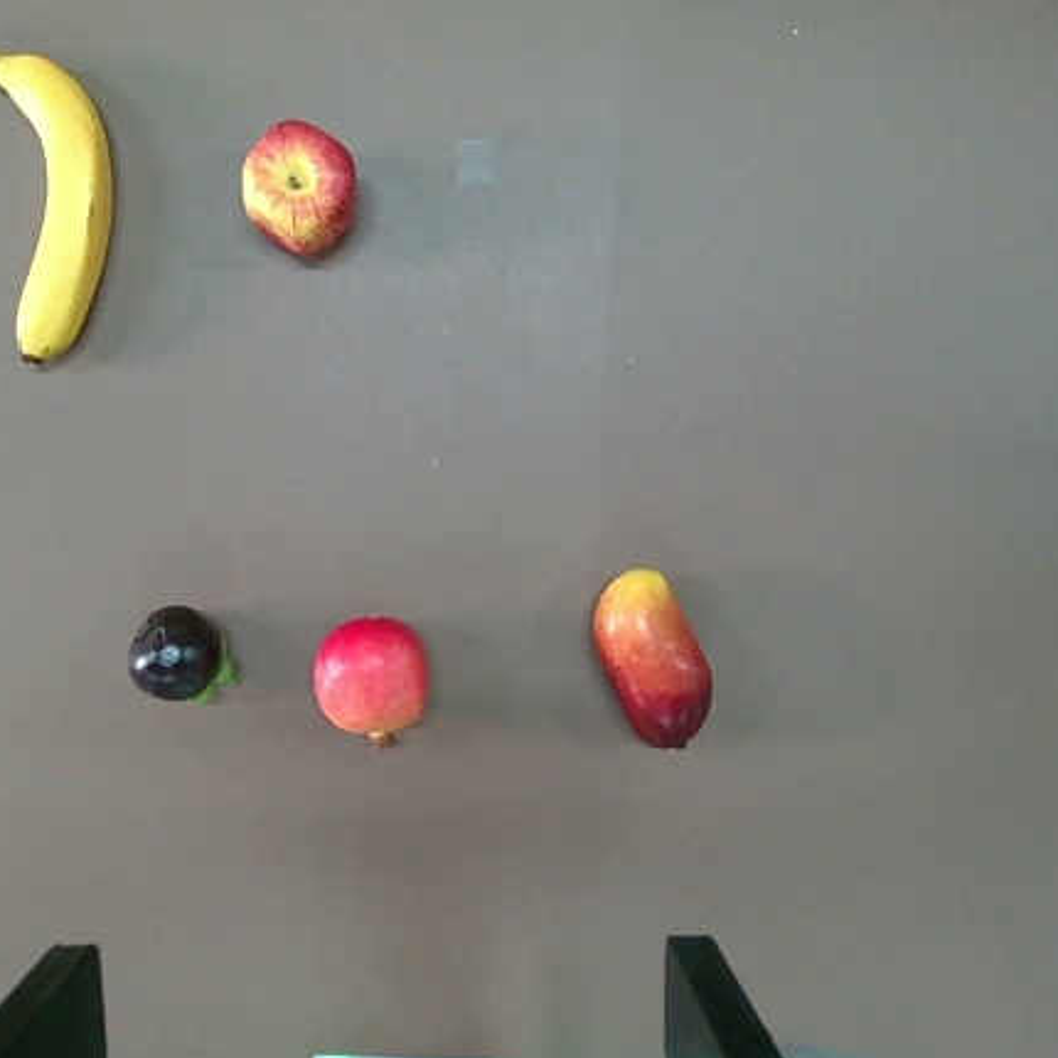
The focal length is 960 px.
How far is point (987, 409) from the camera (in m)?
0.63
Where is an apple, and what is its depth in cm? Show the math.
Pixel: (298, 173)
Edge pixels: (257, 144), (346, 233)
Apparent size = √((346 - 257)² + (233 - 144)²) = 126 px
True size ≈ 7.0 cm
Distance = focal length × true size / apparent size = 960 × 7.0 / 126 = 53.3 cm
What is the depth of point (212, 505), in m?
0.65
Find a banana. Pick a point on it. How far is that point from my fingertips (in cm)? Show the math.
Where the fingertips would meet: at (390, 961), depth ≈ 16.4 cm
Banana: at (79, 178), depth ≈ 58.3 cm
Forward = object depth - fingertip depth = 58.3 - 16.4 = 41.9 cm
Right of the fingertips ≈ -21.8 cm
Down from the fingertips ≈ -32.3 cm
Total distance = √(forward² + right² + down²) = √(41.9² + (-21.8)² + (-32.3)²) = 57.2 cm
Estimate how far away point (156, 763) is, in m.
0.68
